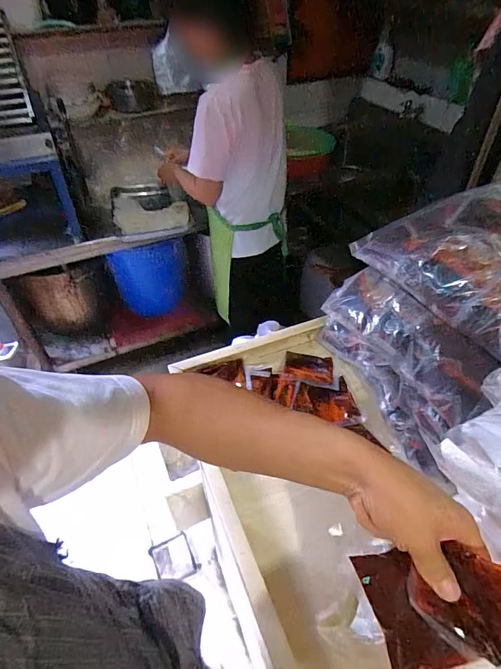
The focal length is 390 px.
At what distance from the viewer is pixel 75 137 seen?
1592mm

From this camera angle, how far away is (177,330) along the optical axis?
75.50 inches

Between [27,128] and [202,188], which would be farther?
[27,128]

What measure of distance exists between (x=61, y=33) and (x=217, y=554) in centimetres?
202.8

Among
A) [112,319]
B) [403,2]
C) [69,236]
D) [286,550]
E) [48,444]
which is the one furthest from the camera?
[112,319]

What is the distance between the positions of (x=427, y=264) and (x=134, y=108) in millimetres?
1633

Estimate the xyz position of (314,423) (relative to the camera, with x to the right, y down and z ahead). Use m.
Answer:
(0.056, 0.078, 0.347)

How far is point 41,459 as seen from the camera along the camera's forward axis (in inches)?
11.57

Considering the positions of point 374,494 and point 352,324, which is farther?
point 352,324

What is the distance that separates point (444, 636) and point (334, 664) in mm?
125

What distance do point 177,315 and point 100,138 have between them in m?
0.835

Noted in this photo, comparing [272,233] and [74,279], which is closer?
[272,233]

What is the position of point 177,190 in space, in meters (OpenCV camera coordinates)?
(-0.287, -0.563, 1.497)

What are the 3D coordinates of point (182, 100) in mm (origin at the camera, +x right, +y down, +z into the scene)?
(-276, -953, 1545)

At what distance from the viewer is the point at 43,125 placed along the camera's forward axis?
1274 millimetres

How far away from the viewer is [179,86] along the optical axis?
1500 millimetres

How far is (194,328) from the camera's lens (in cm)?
190.6

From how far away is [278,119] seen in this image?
110.7cm

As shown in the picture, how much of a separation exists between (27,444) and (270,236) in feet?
3.890

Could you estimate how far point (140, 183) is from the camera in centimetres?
165.6

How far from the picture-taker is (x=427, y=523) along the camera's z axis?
296mm

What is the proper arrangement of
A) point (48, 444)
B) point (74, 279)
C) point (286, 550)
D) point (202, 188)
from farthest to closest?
point (74, 279) → point (202, 188) → point (286, 550) → point (48, 444)

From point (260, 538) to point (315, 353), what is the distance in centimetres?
31.6
